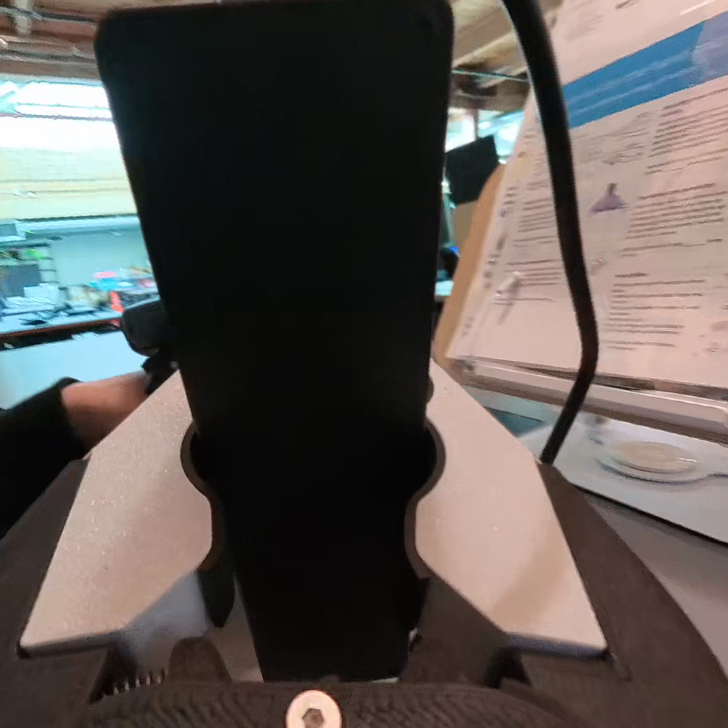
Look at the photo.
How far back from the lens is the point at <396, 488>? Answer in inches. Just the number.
3.9
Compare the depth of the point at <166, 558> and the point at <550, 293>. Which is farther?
point at <550, 293>
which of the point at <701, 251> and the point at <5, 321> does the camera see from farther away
point at <5, 321>
